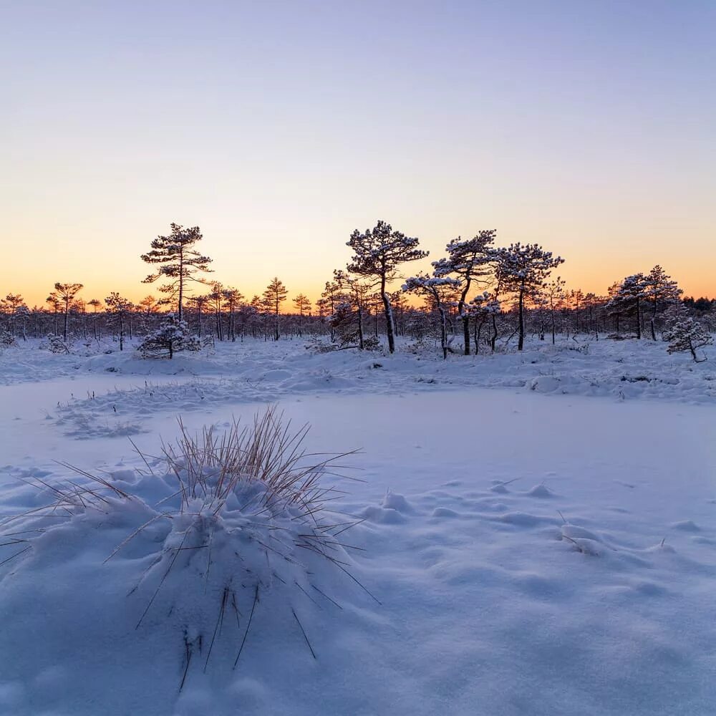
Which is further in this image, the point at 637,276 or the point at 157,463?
the point at 637,276

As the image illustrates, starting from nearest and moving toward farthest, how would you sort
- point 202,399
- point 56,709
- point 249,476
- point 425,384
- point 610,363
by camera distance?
point 56,709 → point 249,476 → point 202,399 → point 425,384 → point 610,363

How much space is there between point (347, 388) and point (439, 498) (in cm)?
818

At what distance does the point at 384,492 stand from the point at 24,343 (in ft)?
184

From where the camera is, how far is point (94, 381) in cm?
1282

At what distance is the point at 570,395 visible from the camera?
31.6 ft

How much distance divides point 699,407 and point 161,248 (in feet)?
91.7

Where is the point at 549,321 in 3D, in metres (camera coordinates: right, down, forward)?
(28.69, -5.52, 56.66)

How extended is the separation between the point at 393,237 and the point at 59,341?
29.4 m

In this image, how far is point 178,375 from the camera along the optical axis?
608 inches

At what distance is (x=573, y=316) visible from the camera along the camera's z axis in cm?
6625

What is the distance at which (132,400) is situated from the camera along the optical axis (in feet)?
26.8

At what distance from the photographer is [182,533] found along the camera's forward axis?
176 centimetres

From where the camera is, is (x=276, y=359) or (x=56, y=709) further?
(x=276, y=359)

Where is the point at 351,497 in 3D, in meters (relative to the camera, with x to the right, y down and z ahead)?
(-0.05, 1.22, 3.32)

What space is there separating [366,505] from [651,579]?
185 cm

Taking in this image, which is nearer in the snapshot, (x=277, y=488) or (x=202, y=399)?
(x=277, y=488)

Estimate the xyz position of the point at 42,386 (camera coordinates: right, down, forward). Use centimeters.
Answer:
(-937, 84, 1123)

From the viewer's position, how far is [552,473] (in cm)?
396

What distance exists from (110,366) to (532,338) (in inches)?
1558

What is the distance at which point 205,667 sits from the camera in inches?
55.0

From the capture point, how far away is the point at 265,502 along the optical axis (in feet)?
6.91

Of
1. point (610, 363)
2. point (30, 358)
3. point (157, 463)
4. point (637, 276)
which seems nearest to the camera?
point (157, 463)
